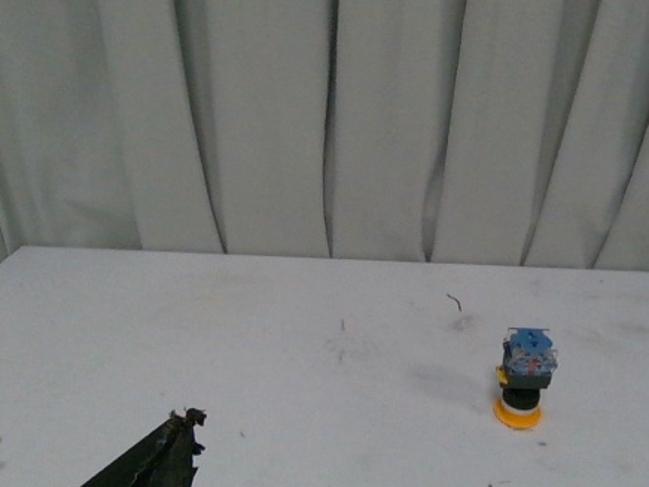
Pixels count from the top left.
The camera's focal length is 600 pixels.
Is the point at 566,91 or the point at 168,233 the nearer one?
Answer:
point at 566,91
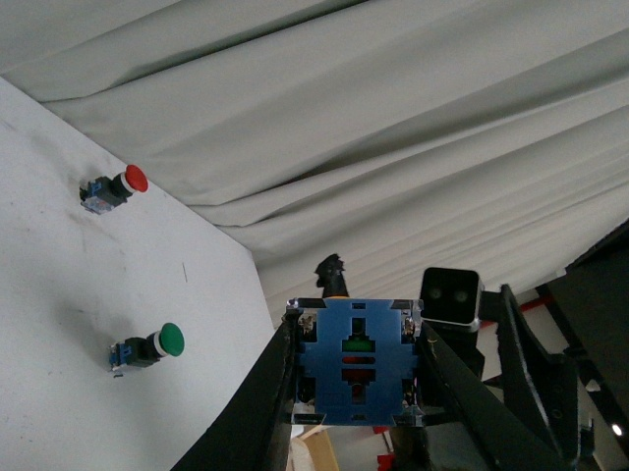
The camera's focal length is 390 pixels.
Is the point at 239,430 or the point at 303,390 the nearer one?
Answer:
point at 239,430
